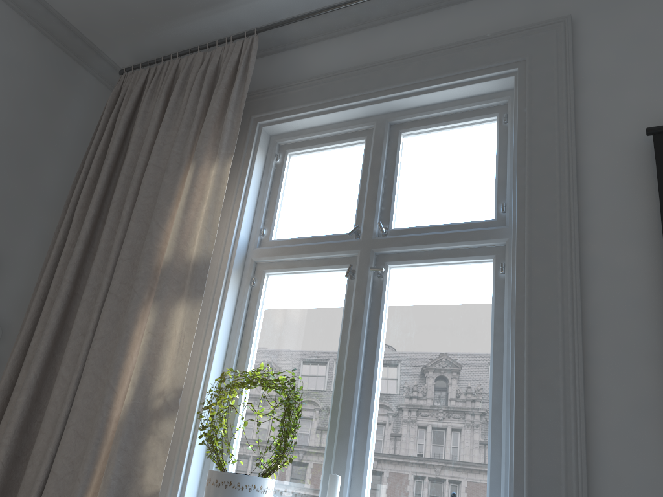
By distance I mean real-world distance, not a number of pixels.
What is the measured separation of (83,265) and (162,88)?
2.77 feet

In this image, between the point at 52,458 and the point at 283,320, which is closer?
the point at 52,458

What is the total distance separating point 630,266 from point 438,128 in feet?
2.97

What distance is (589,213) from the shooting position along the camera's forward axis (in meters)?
1.66

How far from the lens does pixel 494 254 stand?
1.85 metres

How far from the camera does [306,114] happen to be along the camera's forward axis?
2358 millimetres

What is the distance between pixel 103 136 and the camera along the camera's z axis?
2535 mm

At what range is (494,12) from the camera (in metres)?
2.12

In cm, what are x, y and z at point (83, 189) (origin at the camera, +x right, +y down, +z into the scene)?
(-105, -30, 243)

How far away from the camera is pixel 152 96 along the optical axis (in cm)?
254

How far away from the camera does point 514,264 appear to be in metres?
1.71

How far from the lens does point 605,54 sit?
184cm

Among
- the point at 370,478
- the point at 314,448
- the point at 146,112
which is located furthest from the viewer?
the point at 146,112

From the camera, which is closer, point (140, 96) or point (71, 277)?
point (71, 277)

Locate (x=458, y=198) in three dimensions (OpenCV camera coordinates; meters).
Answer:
(0.45, -0.21, 2.02)

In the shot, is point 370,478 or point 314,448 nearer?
point 370,478

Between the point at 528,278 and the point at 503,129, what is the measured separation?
2.10 feet

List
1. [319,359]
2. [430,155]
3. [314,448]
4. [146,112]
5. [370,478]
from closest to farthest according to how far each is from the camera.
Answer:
[370,478] < [314,448] < [319,359] < [430,155] < [146,112]

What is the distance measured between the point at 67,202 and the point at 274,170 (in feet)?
2.93

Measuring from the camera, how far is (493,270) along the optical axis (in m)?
1.84

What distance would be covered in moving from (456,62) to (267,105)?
824mm

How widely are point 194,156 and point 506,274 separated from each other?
3.98 ft

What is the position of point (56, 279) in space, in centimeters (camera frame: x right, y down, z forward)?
(-109, 8, 227)
